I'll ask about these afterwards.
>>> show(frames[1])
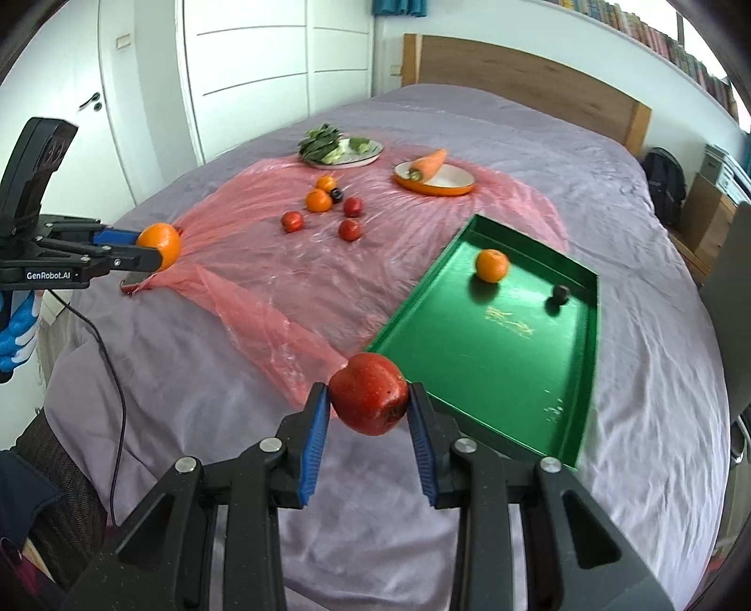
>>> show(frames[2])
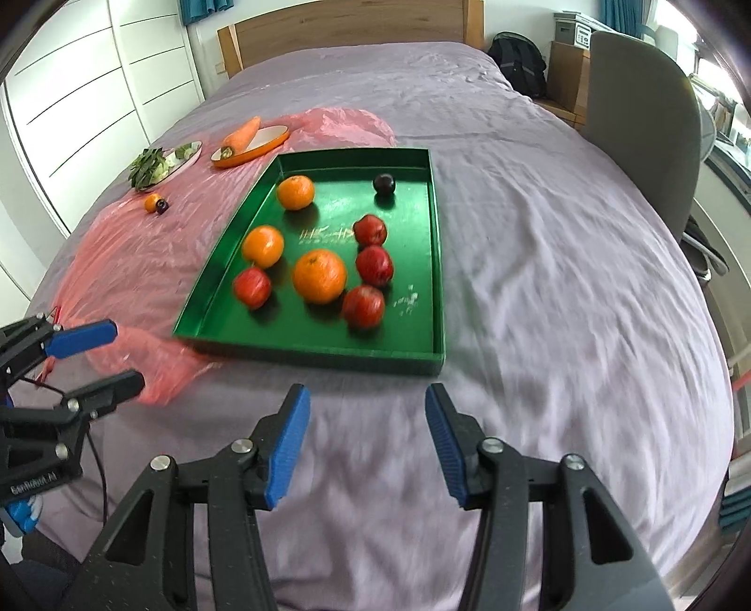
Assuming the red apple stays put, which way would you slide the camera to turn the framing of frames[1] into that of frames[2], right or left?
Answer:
right
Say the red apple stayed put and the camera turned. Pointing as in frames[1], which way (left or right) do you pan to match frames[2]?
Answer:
right
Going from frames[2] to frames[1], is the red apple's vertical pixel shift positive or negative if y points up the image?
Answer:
negative
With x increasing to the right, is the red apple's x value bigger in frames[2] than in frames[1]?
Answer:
no
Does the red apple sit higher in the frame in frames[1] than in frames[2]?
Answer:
no
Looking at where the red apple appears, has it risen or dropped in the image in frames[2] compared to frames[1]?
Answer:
risen
